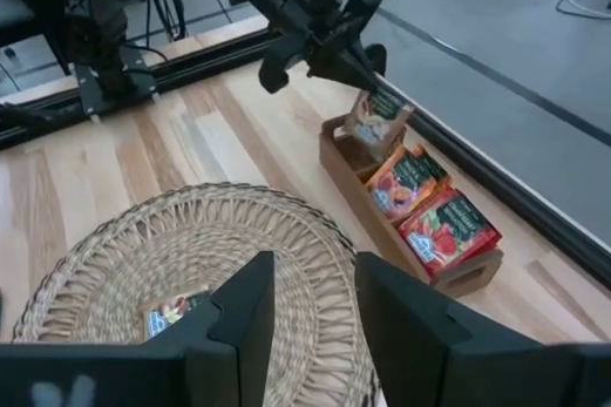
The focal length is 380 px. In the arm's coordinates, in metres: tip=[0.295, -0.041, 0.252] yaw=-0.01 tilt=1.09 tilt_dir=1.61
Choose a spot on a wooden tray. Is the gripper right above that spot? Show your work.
Wooden tray: pixel (480, 271)
Where the gripper would land: below the image
Error right in the image ≈ 0.157 m
Error up in the image ≈ 0.126 m
Image right, in the arm's axes = (cos(yaw), sin(yaw)) = (cos(-0.01), sin(-0.01)) = (1.000, -0.010)
Image up, in the arm's axes = (-sin(yaw), cos(yaw)) = (0.010, 1.000)
Move = error right × image right + error up × image up = 0.157 × (1.000, -0.010) + 0.126 × (0.010, 1.000) = (0.158, 0.124) m
Target = tip + move = (0.295, -0.041) + (0.158, 0.124) = (0.453, 0.083) m
Distance to move = √(0.158² + 0.124²) = 0.201 m
Lined up (within 0.02 m)? 0.201 ≥ 0.02, so no
